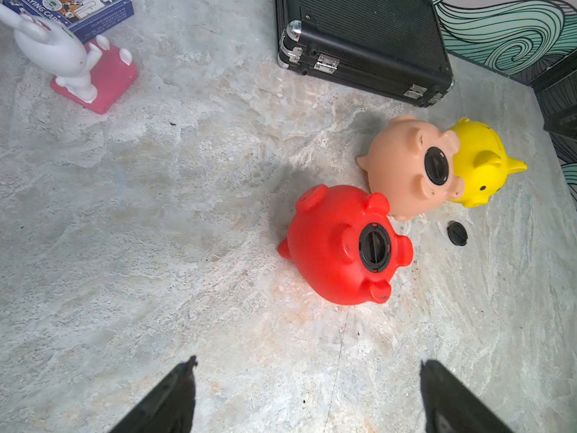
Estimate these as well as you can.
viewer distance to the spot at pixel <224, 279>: 11 inches
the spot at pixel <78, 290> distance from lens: 10 inches
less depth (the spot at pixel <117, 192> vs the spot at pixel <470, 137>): the spot at pixel <117, 192>
